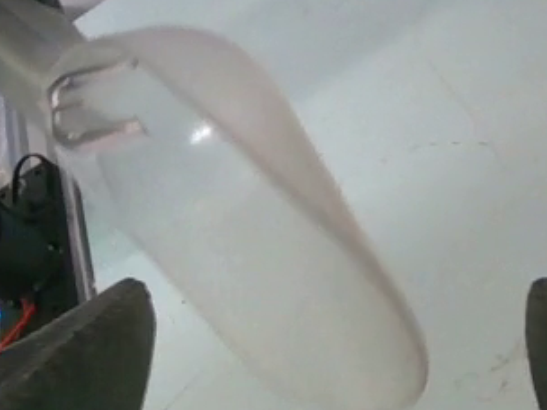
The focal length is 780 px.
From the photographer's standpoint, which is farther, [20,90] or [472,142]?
[472,142]

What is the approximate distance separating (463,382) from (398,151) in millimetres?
164

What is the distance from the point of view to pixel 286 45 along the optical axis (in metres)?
0.617

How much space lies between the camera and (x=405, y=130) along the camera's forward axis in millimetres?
525

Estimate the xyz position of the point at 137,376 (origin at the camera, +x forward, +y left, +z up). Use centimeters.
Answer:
(14.3, 2.4, -3.1)

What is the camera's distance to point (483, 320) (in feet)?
1.442

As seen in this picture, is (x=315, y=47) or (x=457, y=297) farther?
(x=315, y=47)

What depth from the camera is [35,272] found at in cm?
60.8

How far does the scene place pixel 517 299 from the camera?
1.426 feet

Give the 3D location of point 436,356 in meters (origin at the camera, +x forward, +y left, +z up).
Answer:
(0.445, -0.095, -0.088)

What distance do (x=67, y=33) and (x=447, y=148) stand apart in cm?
33.4

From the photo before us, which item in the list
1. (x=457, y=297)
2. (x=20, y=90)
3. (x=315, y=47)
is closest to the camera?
(x=20, y=90)

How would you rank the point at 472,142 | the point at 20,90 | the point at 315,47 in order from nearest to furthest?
the point at 20,90
the point at 472,142
the point at 315,47

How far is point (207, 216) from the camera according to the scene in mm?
168

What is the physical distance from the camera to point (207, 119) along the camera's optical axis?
0.160 metres

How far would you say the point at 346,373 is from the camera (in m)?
0.149

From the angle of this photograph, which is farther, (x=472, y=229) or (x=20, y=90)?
(x=472, y=229)

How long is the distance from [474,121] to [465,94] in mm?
23

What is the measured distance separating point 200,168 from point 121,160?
1.15 inches

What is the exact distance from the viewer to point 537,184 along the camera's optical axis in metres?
0.458

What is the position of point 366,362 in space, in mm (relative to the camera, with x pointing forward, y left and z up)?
(146, -18, -30)

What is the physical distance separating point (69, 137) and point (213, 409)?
344 mm

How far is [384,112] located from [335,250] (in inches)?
16.09
